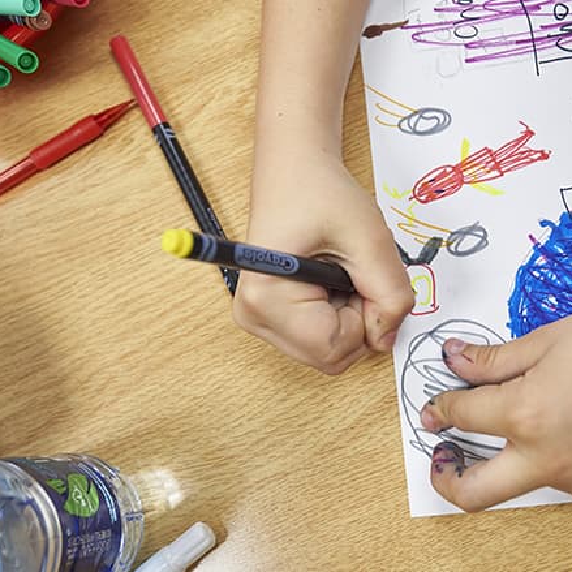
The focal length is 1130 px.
In the real world, how long is the red marker at 170,147? Approx. 13.5 centimetres.
Let me know the depth of the red marker at 170,147. Approx. 54.3 centimetres.
